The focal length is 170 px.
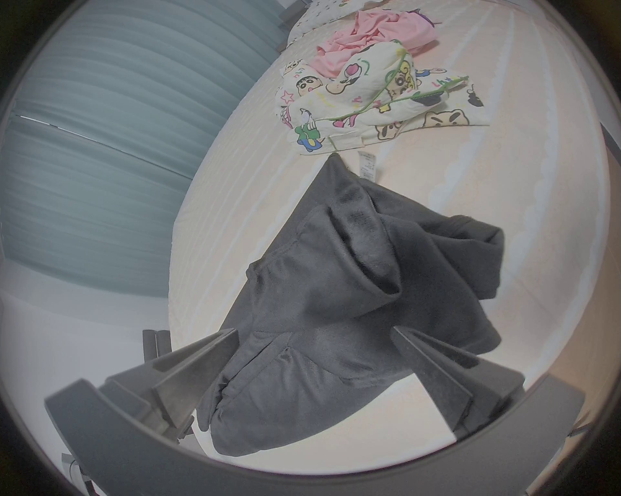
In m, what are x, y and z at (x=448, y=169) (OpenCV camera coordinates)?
(0.123, -0.070, 0.115)

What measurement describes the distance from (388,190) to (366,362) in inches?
5.65

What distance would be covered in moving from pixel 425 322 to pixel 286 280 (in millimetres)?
135

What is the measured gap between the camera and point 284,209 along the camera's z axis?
0.780ft

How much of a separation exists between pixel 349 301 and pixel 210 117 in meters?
1.605

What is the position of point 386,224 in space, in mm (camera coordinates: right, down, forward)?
(58, -18, 121)

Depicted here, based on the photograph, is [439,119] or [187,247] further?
[187,247]

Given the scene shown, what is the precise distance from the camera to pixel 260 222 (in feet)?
0.879

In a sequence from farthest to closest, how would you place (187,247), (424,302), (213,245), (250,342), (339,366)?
(187,247) → (213,245) → (250,342) → (339,366) → (424,302)

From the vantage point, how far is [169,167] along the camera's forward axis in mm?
1045

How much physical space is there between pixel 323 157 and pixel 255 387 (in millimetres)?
327

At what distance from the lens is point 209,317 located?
1.055ft

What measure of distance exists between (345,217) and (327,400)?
0.567ft

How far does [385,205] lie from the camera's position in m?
0.135

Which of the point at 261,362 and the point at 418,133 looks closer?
the point at 418,133

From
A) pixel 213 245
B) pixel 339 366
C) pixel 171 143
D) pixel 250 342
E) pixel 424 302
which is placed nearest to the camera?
pixel 424 302

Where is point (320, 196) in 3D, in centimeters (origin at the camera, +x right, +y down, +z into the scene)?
(1.1, -5.7, 18.3)

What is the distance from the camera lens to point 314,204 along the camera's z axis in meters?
0.186

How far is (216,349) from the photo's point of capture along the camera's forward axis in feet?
0.218

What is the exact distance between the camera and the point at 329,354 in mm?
127

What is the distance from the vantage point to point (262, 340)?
185mm

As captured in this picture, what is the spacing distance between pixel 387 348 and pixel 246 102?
3.653ft

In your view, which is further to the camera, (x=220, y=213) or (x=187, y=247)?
(x=187, y=247)
